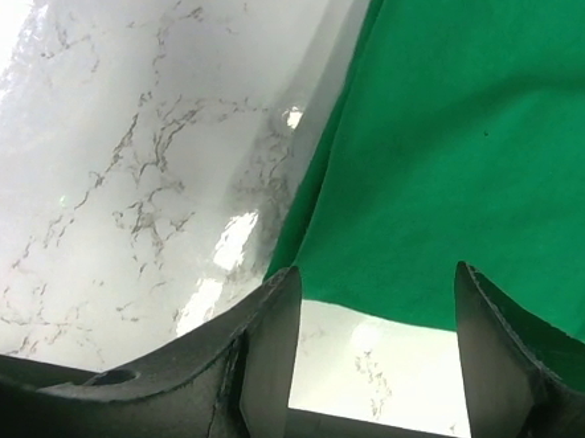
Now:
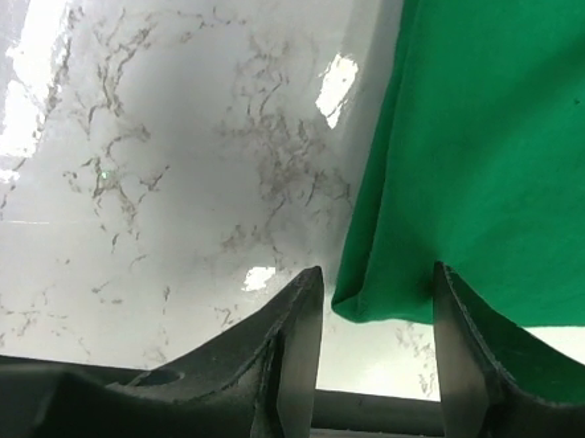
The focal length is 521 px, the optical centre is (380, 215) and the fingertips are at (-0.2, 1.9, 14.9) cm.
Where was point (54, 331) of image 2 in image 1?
[79, 342]
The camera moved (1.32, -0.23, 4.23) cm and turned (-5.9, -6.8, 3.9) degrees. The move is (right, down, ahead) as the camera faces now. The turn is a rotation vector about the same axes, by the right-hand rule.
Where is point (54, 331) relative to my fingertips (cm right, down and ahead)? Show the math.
Match in image 1: (79, 342)
Lens distortion: small
Without the rotation = (79, 342) rotated by (5.9, 6.8, -3.9) degrees = (168, 297)
Disparity in x = 168 − 54 = 114 px
Pixels from centre = 168 − 380 = -212 px
Depth = (focal length × move right − pixels from centre × move ahead) ÷ disparity = (521 × 1.32 − (-212) × 4.23) ÷ 114 = (687.72 − (-896.76)) ÷ 114 = 1584.48 ÷ 114 = 13.9 cm
Right of the camera = (x − centre x) × depth ÷ focal length = (54 − 380) × 13.9 ÷ 521 = -8.7 cm
Down from the camera = (y − centre y) × depth ÷ focal length = (331 − 215) × 13.9 ÷ 521 = 3.1 cm
Offset = (right, down, depth) − fingertips = (-8.7, 3.1, 13.9) − (-0.2, 1.9, 14.9) = (-8.5, 1.2, -1.0) cm
Would closing now pinch that exact spot? no
